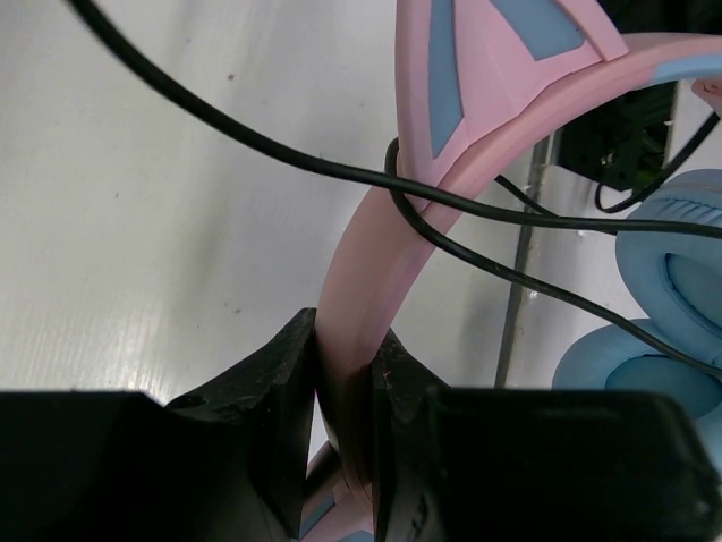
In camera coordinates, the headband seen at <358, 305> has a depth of 10.2 centimeters.
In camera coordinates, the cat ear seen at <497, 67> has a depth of 8.3 centimeters.
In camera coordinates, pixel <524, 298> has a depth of 32.0 centimeters.
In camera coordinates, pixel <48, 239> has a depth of 22.8 centimeters.
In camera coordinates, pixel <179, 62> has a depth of 25.4 centimeters.
